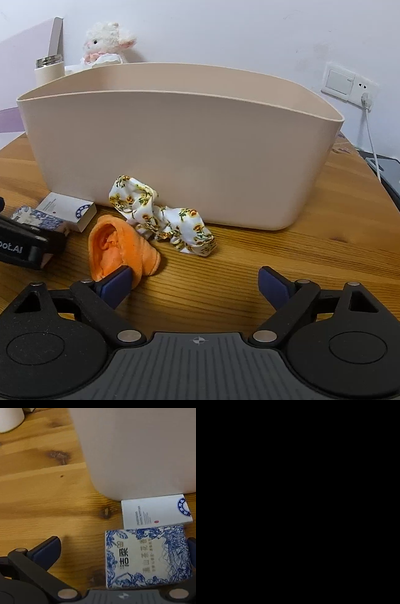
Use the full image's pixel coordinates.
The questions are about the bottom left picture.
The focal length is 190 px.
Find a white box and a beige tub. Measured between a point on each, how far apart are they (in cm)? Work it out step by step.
White box: at (156, 514), depth ≈ 16.1 cm
Beige tub: at (174, 429), depth ≈ 10.9 cm
Gap in the image plane ≈ 5.7 cm
Depth gap = 16.1 - 10.9 = 5.2 cm
Distance = sqrt(gap in the image plane^2 + depth gap^2) = sqrt(5.7^2 + 5.2^2) = 7.7 cm
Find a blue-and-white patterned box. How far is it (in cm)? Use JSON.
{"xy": [145, 556], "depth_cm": 13.2}
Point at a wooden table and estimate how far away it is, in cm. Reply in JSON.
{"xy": [21, 485], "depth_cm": 20.8}
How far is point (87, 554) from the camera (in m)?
0.156
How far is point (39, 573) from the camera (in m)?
0.072
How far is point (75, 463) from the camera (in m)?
0.226
